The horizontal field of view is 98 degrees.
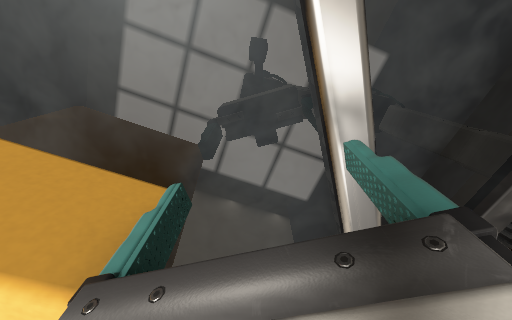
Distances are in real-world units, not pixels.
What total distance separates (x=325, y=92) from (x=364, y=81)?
0.025 m

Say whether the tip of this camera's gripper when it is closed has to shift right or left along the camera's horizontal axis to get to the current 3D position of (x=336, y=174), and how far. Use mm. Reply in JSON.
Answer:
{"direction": "right", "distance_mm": 59}

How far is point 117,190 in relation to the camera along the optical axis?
17.5 cm

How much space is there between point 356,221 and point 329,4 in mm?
162

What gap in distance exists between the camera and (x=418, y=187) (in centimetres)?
8.7

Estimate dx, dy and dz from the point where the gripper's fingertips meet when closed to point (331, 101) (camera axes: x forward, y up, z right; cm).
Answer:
(-0.4, 5.0, 4.6)

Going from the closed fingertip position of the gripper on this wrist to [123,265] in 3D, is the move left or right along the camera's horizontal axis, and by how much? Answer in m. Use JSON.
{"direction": "left", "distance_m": 0.060}

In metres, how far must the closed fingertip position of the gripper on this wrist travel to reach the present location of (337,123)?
0.064

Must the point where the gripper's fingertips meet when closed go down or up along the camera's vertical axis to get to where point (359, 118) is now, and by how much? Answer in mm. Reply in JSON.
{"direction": "up", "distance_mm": 39}

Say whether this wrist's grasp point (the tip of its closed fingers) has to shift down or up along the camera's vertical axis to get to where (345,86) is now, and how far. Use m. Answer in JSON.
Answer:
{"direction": "up", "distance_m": 0.058}

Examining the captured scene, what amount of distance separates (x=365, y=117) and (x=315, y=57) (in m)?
0.053

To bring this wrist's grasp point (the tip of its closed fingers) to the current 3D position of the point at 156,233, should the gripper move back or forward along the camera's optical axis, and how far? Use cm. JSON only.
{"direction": "back", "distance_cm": 3.9}

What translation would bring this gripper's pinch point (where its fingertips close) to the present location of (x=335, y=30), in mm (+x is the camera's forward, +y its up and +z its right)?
(-21, 87, 42)

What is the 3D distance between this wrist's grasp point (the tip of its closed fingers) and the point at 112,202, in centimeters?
11.2

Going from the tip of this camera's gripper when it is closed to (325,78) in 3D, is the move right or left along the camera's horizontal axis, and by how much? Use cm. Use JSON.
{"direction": "right", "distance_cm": 4.0}

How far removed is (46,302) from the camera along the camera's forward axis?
0.104 meters

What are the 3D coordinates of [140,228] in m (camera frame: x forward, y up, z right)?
(0.115, -0.036, -0.060)

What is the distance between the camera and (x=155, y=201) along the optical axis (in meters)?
0.179

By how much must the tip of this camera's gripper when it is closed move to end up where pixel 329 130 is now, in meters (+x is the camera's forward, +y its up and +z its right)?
(0.007, 0.032, 0.049)

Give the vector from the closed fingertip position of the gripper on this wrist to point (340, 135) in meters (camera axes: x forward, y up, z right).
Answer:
(0.006, 0.028, 0.056)
